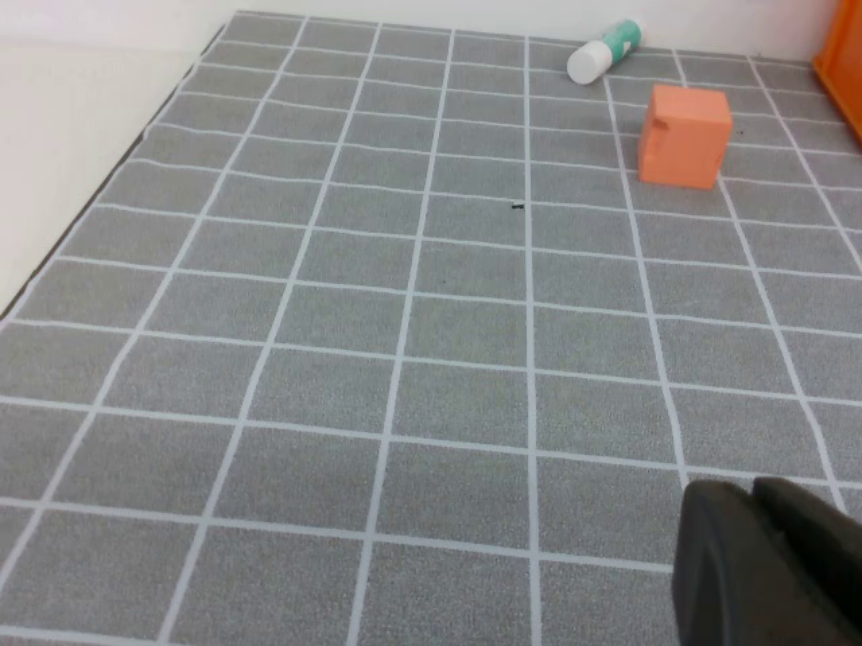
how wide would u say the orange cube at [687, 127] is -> 4.0 centimetres
